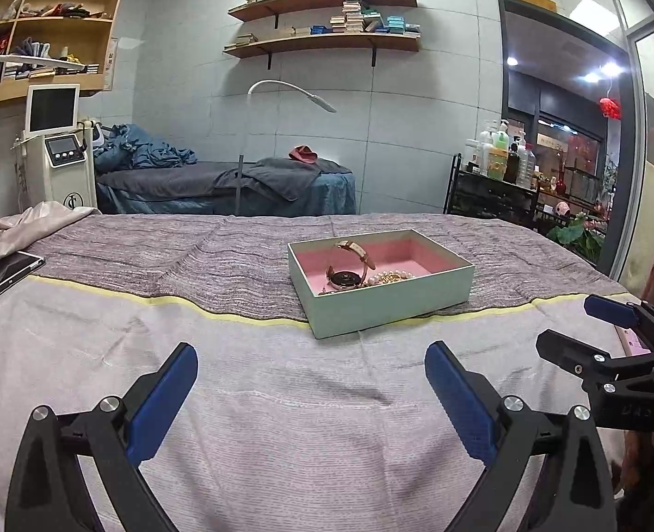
[request] Which is closer to where the photo was taken from, the point at (221, 183) or the point at (350, 500)?
[reply] The point at (350, 500)
[request] I'd like to know which is nearer the camera: the point at (230, 376) or the point at (194, 112).
[reply] The point at (230, 376)
[request] Given the point at (514, 374) and the point at (148, 110), return the one farther from the camera.
[reply] The point at (148, 110)
[request] What's the range from the camera to the point at (225, 321)?
[reply] 28.2 centimeters
